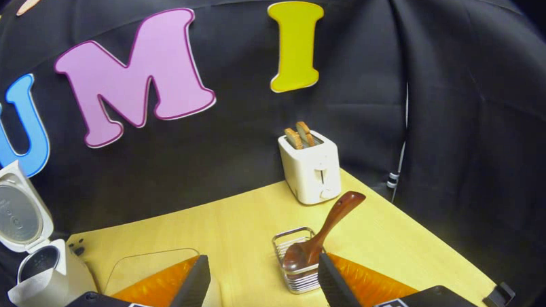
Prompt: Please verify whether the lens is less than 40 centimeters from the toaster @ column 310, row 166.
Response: No.

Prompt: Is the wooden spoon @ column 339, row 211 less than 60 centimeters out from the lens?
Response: Yes.

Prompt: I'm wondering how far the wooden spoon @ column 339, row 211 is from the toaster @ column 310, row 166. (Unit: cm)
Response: 24.9 centimeters.

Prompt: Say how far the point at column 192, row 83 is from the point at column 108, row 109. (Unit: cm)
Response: 21.3 centimeters.

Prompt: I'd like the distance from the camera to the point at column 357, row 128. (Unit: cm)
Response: 68.3 centimeters.

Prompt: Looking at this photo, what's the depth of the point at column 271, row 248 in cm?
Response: 43.9 centimeters.

